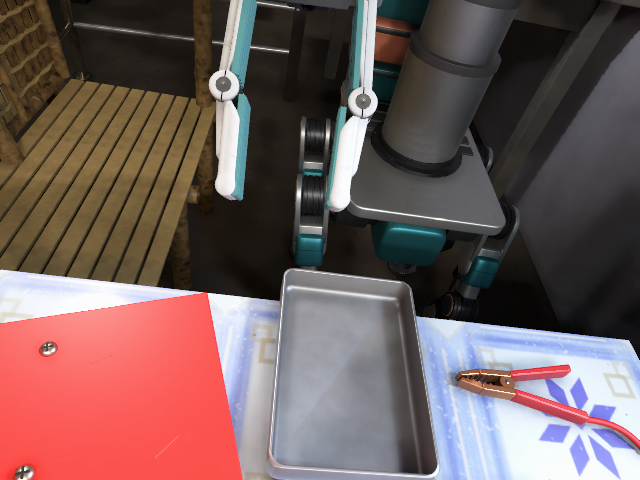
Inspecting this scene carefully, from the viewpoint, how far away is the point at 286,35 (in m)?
2.55

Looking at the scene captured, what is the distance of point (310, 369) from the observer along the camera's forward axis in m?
0.36

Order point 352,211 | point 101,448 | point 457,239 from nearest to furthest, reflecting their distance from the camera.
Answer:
point 101,448
point 352,211
point 457,239

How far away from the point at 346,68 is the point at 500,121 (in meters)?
0.89

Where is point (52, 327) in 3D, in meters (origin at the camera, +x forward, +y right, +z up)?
(0.200, -0.122, -0.040)

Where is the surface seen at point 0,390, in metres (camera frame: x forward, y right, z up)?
(0.178, -0.129, -0.061)

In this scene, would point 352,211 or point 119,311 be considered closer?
point 119,311

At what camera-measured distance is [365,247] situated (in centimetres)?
149.2

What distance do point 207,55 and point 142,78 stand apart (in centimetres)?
105.8

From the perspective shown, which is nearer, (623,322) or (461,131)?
(461,131)

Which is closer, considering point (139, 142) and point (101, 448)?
point (101, 448)

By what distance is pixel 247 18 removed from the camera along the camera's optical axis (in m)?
0.25

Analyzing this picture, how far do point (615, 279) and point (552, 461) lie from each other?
1.06 meters

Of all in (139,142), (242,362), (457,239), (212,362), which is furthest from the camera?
(139,142)

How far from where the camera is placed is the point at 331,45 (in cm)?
215.0

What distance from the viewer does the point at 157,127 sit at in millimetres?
1087

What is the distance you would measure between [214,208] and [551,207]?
115.8cm

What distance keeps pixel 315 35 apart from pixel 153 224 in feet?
7.01

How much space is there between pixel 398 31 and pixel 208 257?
2.700 ft

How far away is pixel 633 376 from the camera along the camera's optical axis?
0.42 meters

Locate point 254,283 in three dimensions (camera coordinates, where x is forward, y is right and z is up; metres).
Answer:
(1.309, -0.194, -0.129)

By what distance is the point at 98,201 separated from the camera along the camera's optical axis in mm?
887

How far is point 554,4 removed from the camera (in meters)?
1.19
